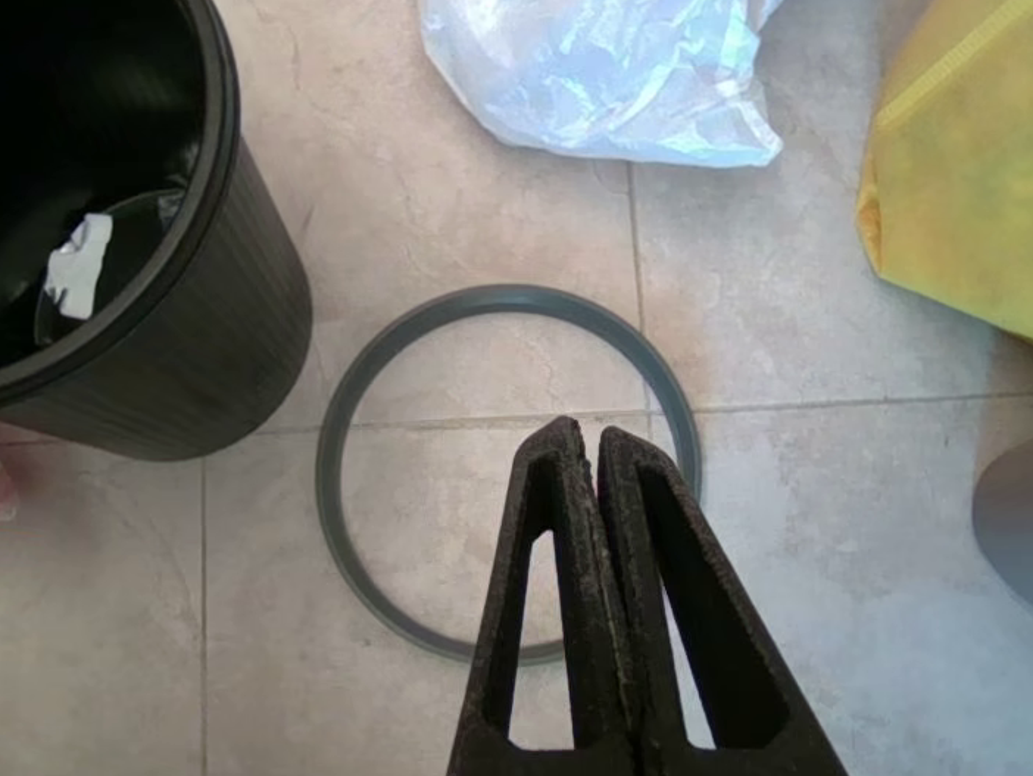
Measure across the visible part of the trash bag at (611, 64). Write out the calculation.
Actual size ≈ 20.8 cm
Edge pixels: (436, 64), (754, 64)
Size in pixels = 754 − 436 = 318 px
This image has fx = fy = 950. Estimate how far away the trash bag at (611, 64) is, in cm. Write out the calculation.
Distance = focal length × actual size ÷ size in pixels = 950 × 20.8 ÷ 318 = 62.1 cm
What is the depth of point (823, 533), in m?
0.622
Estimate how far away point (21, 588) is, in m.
0.633
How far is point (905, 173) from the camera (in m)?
0.589
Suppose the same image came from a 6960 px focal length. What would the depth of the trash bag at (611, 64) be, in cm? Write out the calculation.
Distance = focal length × actual size ÷ size in pixels = 6960 × 20.8 ÷ 318 = 455.2 cm
